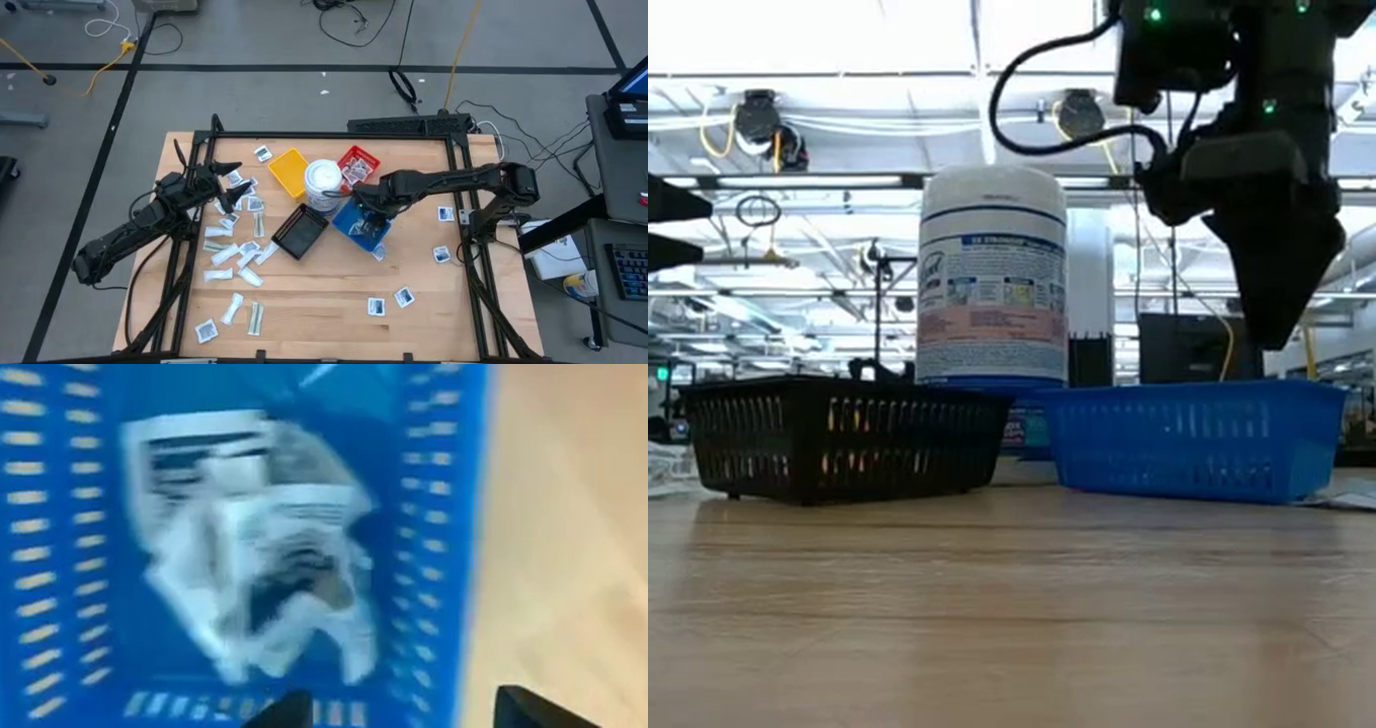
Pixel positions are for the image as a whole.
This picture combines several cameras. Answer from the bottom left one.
### what's the in-plane offset to the blue tray at (x=15, y=552) from the tool tip's line
[a] 9.0 cm to the left, then 1.9 cm up
[b] 9.0 cm to the right, then 1.9 cm up
a

### Quick check: fingertips to the blue tray at (x=15, y=552), along the approach axis, how far?
[a] 15.6 cm
[b] 6.4 cm
[c] 10.0 cm
[d] 4.1 cm
d

